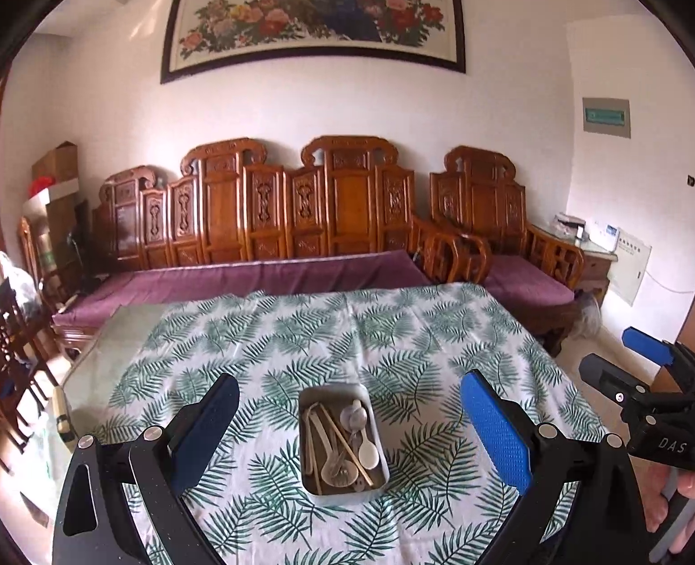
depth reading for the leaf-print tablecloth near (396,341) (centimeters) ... 66
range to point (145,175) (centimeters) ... 125
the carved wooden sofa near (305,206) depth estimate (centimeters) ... 142
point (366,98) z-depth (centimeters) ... 128
